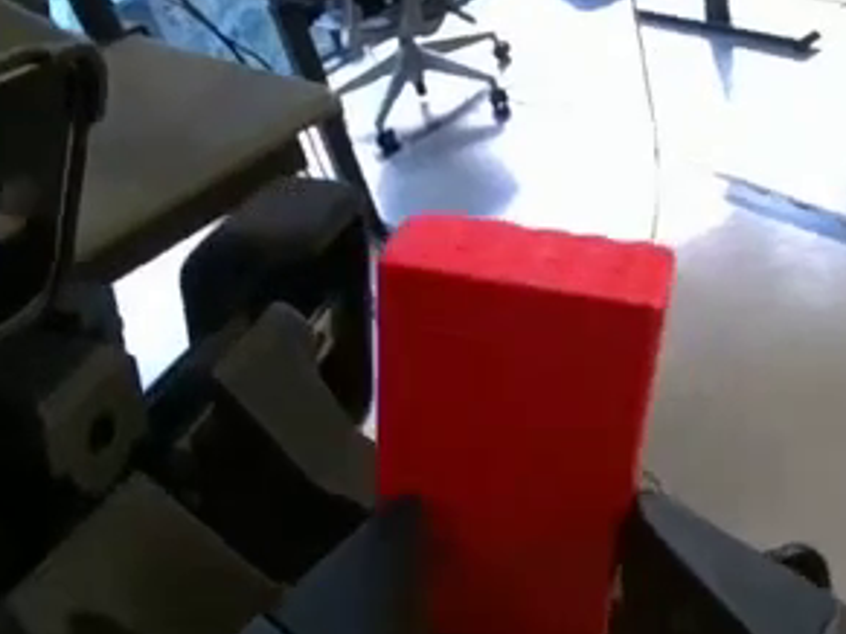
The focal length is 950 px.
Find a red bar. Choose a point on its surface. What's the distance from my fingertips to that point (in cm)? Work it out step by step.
Where the fingertips would meet: pixel (530, 530), depth: about 10.9 cm
Red bar: pixel (521, 312), depth: about 8.9 cm
Ahead = object depth - fingertip depth = 8.9 - 10.9 = -2.0 cm
Right of the fingertips: about -0.3 cm
Down from the fingertips: about -2.4 cm
Straight-line distance = sqrt(ahead^2 + right^2 + down^2) = sqrt((-2.0)^2 + (-0.3)^2 + (-2.4)^2) = 3.1 cm
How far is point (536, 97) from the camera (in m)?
3.240
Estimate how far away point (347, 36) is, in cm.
319.2
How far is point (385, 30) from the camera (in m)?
3.189
